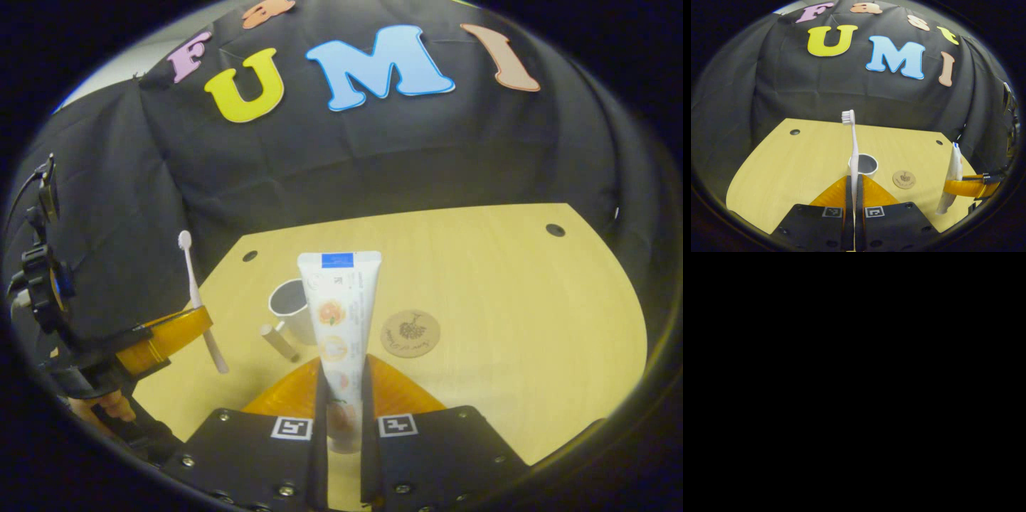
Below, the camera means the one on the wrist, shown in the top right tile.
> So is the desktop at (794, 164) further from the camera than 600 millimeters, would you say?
nope
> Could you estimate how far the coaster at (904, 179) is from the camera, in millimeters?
367 millimeters
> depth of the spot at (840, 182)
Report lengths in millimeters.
114 millimeters
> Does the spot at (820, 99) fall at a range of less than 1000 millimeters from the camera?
yep
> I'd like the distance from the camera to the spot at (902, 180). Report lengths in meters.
0.363 meters
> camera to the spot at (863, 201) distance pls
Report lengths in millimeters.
78 millimeters
